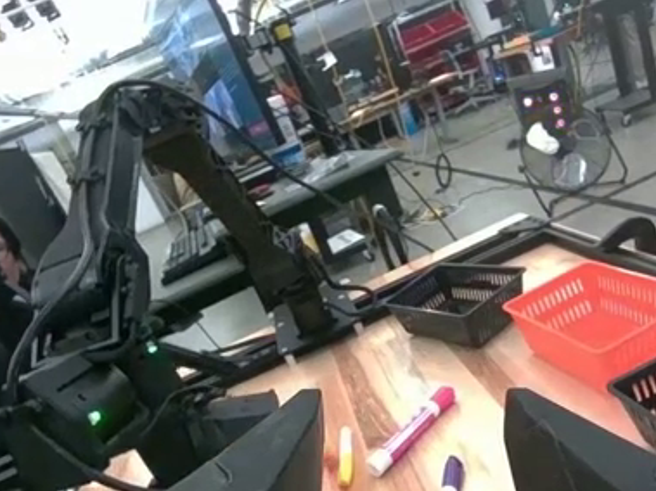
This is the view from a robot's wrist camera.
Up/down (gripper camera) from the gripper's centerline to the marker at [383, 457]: down
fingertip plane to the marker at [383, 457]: 33 cm
